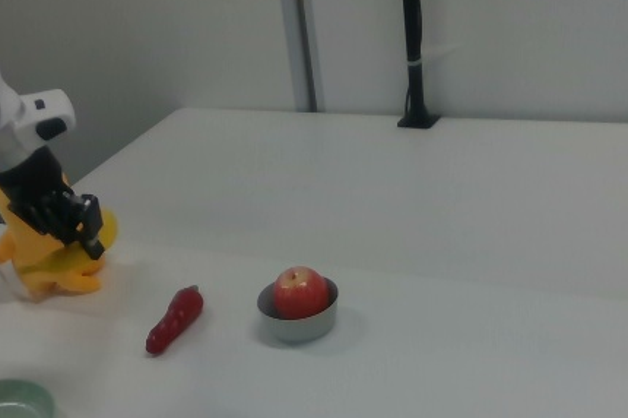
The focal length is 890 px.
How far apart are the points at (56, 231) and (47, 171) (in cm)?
11.3
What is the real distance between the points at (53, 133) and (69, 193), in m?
0.089
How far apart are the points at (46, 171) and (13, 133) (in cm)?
6.7
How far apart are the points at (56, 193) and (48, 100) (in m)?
0.110
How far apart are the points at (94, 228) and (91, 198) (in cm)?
5.0
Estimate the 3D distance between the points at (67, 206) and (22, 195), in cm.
5.7
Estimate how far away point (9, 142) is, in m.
0.988
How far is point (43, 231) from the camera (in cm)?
114.6
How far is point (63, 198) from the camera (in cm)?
106.6
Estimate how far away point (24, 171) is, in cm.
102.2
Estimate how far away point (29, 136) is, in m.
0.998
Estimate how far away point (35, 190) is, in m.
1.042
